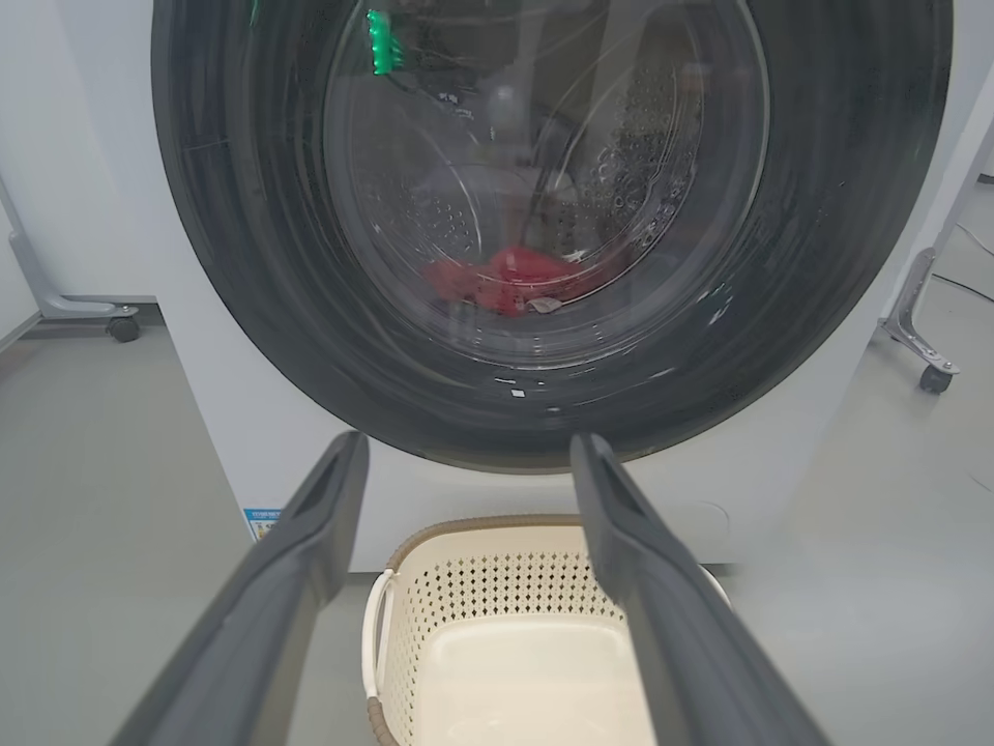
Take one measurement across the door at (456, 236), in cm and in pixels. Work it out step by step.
True span ≈ 45.6 cm
Edge pixels: (188, 236), (897, 236)
Apparent span = 897 - 188 = 709 px
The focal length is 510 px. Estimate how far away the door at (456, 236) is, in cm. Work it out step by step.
Depth = focal length × true span / apparent span = 510 × 45.6 / 709 = 32.8 cm
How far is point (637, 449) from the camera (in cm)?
41.1
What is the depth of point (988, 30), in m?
0.280
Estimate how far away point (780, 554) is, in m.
0.656
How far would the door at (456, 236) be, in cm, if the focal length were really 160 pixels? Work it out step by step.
Depth = focal length × true span / apparent span = 160 × 45.6 / 709 = 10.3 cm
